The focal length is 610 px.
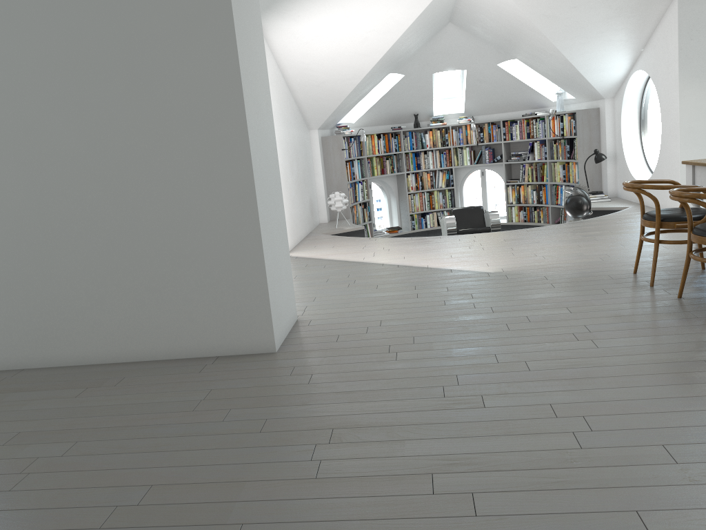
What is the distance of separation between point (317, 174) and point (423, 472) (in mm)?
7741

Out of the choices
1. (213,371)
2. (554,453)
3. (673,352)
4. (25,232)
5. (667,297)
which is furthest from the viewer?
(667,297)

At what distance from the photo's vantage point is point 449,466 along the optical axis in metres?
2.26

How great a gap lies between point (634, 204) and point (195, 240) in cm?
670

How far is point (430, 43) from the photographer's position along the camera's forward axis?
9.58 m

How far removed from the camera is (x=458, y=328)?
3849mm

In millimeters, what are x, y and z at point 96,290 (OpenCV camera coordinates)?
(-1588, 274, 3789)

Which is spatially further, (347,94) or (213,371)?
(347,94)

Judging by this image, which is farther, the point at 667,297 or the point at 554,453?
the point at 667,297

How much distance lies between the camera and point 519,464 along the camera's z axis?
2.23 m

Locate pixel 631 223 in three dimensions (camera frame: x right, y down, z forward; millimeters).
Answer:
(3154, -265, 6928)

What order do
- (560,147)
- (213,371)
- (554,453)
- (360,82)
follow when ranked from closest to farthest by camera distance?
(554,453) → (213,371) → (360,82) → (560,147)

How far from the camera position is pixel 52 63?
3563 millimetres

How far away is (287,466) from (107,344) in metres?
1.97

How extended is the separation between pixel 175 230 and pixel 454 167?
332 inches

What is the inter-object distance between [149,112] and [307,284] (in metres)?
2.38

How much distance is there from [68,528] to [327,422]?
1077 mm

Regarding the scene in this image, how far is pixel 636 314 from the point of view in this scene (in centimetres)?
376

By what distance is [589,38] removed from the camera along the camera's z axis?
24.5 ft

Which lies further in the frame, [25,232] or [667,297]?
[667,297]

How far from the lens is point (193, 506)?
85.7 inches

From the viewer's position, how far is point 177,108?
3539 mm

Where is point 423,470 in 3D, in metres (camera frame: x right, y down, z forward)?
(0.26, 0.82, 2.25)
